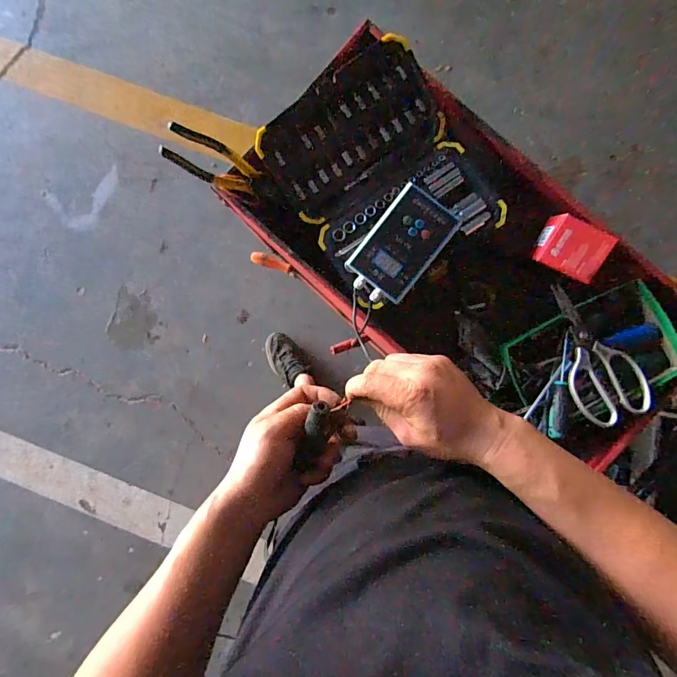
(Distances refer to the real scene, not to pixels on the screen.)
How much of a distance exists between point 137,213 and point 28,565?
1.267 meters

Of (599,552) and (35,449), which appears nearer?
(599,552)

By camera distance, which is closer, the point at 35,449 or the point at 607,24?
the point at 607,24

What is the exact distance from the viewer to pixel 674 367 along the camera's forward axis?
1.847 ft

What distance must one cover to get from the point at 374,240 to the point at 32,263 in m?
1.375

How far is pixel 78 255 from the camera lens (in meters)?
1.363

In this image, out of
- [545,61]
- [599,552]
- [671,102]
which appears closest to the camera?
[599,552]

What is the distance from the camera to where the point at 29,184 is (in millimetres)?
1375

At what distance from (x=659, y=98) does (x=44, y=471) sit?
7.241 ft

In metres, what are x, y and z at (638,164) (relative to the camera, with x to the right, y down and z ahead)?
(0.915, -0.532, 1.215)

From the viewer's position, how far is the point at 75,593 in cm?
133.7

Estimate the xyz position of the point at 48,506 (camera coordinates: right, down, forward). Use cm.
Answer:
(-98.0, 56.9, 134.5)

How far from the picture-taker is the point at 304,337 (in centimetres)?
136.9

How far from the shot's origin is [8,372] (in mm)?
1403

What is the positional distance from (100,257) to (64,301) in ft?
0.661

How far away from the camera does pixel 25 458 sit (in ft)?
4.526

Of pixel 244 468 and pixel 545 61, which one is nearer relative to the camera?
pixel 244 468

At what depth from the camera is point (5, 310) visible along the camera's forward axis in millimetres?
1389

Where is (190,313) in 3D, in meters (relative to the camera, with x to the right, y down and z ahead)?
(-0.502, -0.084, 1.350)

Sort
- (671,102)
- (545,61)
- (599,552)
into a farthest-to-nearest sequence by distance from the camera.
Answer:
1. (545,61)
2. (671,102)
3. (599,552)

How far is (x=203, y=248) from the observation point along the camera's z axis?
53.57 inches

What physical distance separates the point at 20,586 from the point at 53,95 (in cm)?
169.1

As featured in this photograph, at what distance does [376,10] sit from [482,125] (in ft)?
4.070
